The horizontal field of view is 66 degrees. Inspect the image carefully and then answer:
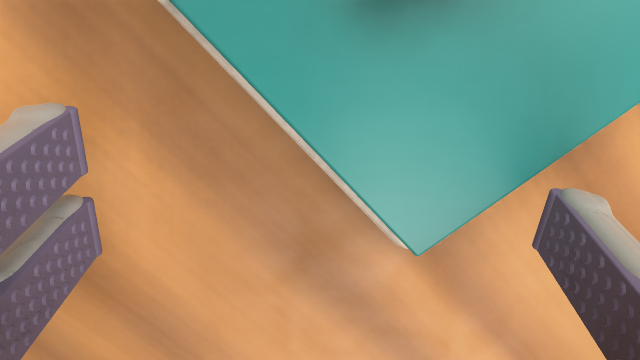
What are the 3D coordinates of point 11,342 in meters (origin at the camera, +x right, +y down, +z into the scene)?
(-0.065, 0.034, 0.103)

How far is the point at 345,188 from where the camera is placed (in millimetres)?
137

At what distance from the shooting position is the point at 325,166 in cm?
13.4

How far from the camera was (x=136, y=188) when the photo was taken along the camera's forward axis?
0.16m

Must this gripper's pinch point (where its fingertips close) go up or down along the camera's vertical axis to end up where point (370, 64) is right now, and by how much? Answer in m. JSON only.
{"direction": "up", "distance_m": 0.033}

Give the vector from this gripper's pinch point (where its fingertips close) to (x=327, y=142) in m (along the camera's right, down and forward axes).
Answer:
(0.003, -0.015, -0.007)

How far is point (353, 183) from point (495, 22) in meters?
0.05

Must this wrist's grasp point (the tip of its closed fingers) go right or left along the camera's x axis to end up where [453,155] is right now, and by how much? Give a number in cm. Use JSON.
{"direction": "right", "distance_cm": 3.6}

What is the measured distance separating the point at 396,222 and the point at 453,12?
0.06 meters

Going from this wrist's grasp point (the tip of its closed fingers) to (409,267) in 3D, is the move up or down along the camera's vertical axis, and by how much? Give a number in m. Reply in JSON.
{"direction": "down", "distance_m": 0.027}

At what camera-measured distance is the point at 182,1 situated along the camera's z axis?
110 mm

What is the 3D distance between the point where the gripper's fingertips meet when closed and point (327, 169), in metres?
0.009

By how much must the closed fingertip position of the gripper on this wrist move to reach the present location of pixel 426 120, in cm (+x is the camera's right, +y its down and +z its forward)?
(2.8, -2.0, -0.9)

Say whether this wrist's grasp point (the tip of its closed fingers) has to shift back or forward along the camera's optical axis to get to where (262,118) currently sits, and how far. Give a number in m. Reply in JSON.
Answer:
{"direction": "forward", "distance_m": 0.021}

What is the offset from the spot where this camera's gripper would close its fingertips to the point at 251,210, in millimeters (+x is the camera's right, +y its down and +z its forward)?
(-22, 5, 35)

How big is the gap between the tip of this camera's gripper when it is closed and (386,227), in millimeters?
24

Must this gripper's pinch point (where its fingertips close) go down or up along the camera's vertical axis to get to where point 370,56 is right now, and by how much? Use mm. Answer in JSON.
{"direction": "up", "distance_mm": 35}

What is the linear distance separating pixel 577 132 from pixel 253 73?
0.08 meters

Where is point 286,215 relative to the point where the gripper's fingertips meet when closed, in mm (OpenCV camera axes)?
(-11, 7, 36)

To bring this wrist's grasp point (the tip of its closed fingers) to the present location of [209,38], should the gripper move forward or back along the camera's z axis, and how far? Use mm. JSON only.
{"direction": "back", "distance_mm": 19}
